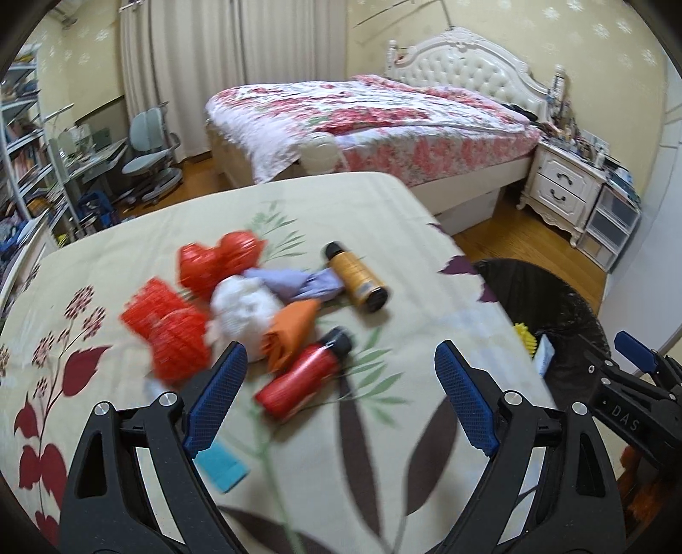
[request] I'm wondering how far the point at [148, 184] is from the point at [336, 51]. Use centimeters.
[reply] 254
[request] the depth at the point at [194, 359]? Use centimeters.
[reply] 14
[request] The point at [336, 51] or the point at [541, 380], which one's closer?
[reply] point at [541, 380]
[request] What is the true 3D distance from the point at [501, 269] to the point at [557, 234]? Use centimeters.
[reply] 166
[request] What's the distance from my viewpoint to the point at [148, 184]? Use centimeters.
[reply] 184
